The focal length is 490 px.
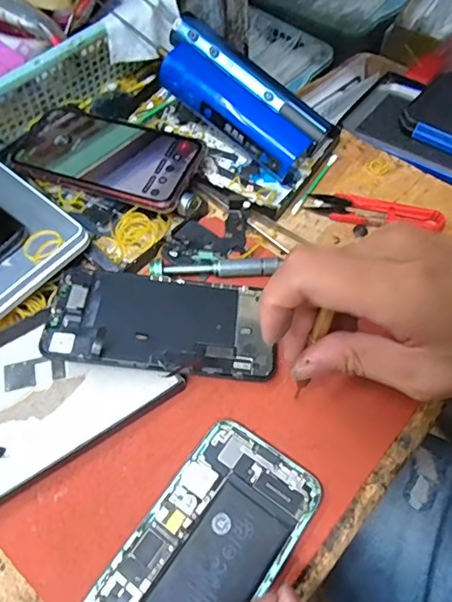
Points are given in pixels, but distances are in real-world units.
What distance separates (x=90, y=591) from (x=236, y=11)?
41.9cm

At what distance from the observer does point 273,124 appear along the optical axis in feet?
1.250

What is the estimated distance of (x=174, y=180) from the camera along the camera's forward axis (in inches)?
14.79

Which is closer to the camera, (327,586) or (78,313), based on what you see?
(78,313)

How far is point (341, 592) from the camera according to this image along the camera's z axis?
0.459 meters

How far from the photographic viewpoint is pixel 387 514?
44.3 centimetres

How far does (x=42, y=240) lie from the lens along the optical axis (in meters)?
0.360

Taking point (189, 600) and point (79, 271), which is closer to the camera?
point (189, 600)

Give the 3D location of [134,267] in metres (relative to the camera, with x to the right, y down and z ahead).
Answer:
(-0.067, -0.025, 0.362)

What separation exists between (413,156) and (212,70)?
184mm

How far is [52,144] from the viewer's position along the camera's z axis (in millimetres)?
401

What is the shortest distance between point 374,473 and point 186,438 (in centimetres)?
11.3

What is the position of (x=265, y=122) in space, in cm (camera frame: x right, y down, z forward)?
(3.0, -13.7, 38.1)

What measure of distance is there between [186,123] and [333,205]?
0.504 ft

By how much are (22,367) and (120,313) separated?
73 millimetres

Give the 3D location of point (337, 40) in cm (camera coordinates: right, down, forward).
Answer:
(14.8, -34.7, 66.0)

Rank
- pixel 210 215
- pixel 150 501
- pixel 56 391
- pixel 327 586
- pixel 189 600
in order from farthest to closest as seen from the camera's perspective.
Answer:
pixel 327 586 > pixel 210 215 > pixel 56 391 > pixel 150 501 > pixel 189 600

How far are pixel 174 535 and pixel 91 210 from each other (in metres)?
0.244

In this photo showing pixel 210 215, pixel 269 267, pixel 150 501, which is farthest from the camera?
pixel 210 215

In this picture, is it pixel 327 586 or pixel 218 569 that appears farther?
pixel 327 586

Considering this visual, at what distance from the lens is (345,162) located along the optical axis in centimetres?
41.0

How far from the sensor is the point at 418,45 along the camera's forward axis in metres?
0.605

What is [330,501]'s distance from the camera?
0.922ft
